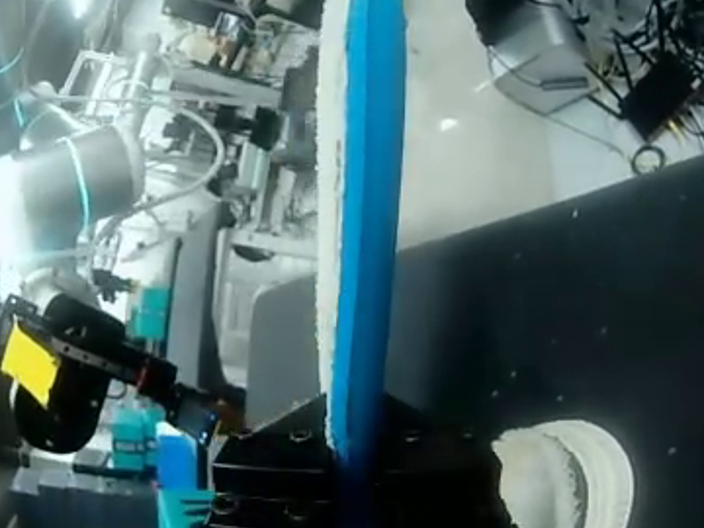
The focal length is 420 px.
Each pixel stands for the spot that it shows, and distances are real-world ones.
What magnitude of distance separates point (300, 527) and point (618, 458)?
17.2 centimetres

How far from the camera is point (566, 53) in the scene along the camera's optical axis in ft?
2.277

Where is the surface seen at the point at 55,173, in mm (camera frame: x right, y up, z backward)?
(-280, 82, -311)

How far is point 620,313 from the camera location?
18.0 centimetres

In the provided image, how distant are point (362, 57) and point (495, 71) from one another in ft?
2.971

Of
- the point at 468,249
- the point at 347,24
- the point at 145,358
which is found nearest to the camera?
the point at 347,24

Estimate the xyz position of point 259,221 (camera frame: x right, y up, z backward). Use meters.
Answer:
(-0.634, 0.284, -2.776)

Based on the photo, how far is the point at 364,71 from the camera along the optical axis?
0.066m

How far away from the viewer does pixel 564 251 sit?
8.57 inches

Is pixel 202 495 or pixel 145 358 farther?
pixel 202 495

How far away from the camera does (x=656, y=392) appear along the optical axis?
0.503ft

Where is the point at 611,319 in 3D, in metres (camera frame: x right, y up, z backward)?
(0.135, -0.031, -0.185)

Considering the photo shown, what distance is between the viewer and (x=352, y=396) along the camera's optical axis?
0.081m

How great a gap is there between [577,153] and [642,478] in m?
0.928

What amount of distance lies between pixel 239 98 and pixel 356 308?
6.670 ft

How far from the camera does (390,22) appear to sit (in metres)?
0.066

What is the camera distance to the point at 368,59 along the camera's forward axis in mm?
66

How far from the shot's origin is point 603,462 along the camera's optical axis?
0.151 meters

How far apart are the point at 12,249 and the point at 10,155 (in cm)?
9.0

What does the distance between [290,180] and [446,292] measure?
225.4 centimetres

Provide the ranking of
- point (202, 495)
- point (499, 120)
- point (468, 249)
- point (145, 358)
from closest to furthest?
point (145, 358), point (468, 249), point (202, 495), point (499, 120)

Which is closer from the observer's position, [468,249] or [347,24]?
[347,24]

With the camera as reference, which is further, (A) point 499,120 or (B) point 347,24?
(A) point 499,120
